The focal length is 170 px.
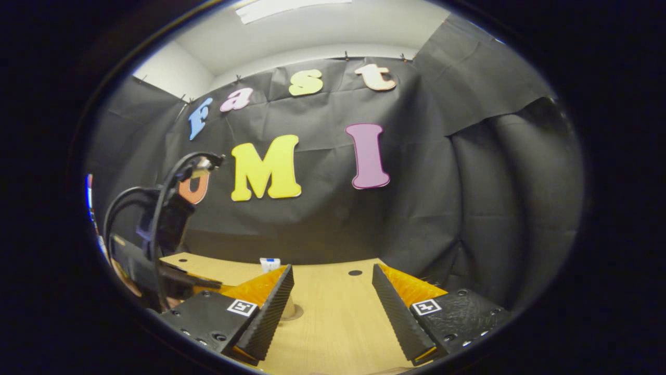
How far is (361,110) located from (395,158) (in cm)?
30.9

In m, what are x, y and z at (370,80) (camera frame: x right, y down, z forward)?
(0.189, -0.684, 0.694)

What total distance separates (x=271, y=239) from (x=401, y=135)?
77.6 centimetres

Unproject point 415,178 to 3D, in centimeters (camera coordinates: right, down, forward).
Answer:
(33.5, -6.1, 63.6)

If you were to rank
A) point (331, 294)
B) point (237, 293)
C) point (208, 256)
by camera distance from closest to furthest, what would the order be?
point (237, 293), point (331, 294), point (208, 256)

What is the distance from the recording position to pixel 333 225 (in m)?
0.681

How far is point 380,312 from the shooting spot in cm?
29.0

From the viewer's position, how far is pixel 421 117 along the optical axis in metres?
0.615

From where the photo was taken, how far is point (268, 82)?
2.583ft

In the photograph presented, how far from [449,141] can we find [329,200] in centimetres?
59.1

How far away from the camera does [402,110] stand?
635mm

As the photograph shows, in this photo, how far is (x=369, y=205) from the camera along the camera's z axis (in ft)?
2.214

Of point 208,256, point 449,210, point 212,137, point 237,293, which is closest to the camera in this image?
point 237,293

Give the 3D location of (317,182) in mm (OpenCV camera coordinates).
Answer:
(-73, -43, 680)

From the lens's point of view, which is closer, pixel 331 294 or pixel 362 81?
pixel 331 294

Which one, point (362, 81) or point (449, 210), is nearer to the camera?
point (449, 210)

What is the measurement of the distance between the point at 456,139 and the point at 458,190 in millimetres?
238

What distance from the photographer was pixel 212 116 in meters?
0.782

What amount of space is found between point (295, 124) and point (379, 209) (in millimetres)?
594

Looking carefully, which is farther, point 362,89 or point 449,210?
point 362,89

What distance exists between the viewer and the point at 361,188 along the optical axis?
2.159ft

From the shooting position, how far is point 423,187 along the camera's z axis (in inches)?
24.40

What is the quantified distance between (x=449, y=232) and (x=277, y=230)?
748 mm
